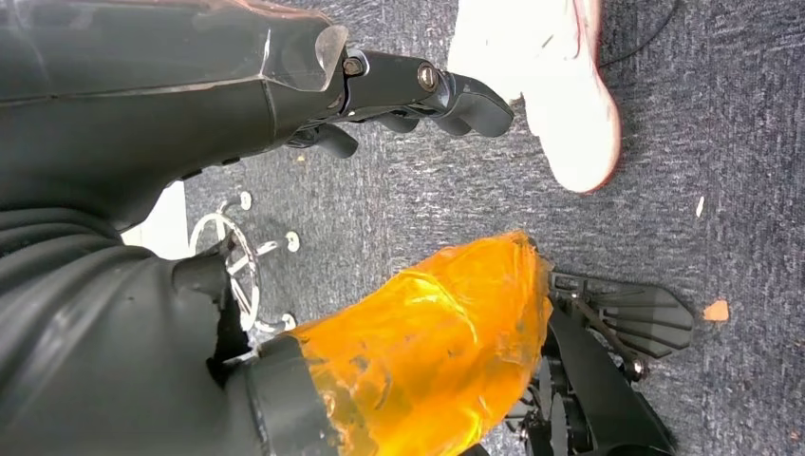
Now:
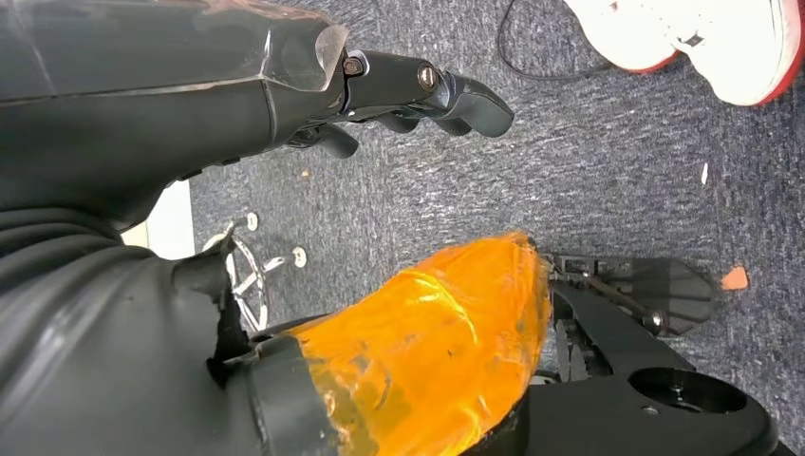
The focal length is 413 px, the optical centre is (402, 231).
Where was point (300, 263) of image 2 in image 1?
[293, 248]
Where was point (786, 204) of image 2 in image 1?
[775, 245]
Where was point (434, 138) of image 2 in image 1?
[434, 137]
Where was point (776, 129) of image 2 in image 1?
[775, 171]
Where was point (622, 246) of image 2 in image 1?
[612, 267]
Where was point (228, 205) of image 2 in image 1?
[221, 181]
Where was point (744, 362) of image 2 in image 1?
[716, 388]
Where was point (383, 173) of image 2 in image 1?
[380, 167]
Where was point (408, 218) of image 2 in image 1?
[403, 216]
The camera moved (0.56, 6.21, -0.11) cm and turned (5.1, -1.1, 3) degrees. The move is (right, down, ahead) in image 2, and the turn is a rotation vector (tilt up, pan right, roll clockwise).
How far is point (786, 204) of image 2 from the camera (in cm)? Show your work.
Match in image 1: (775, 245)
Lens distortion: small
Without the rotation = (775, 245) rotated by (-5.1, 1.1, -3) degrees = (793, 262)
Disparity in y = 262 - 204 = 58 px
Pixels from centre = 262 - 231 = 31 px
Depth = (focal length * move down - pixels from centre * move ahead) / disparity = (413 * 6.21 - 31 * (-0.11)) / 58 = (2564.73 - (-3.41)) / 58 = 2568.14 / 58 = 44.3 cm
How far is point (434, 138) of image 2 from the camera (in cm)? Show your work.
Match in image 1: (434, 137)
Lens distortion: small
Without the rotation = (434, 137) rotated by (-5.1, 1.1, -3) degrees = (437, 173)
Disparity in y = 173 - 138 = 35 px
Pixels from centre = 173 - 231 = -58 px
Depth = (focal length * move down - pixels from centre * move ahead) / disparity = (413 * 6.21 - (-58) * (-0.11)) / 35 = (2564.73 - 6.38) / 35 = 2558.35 / 35 = 73.1 cm
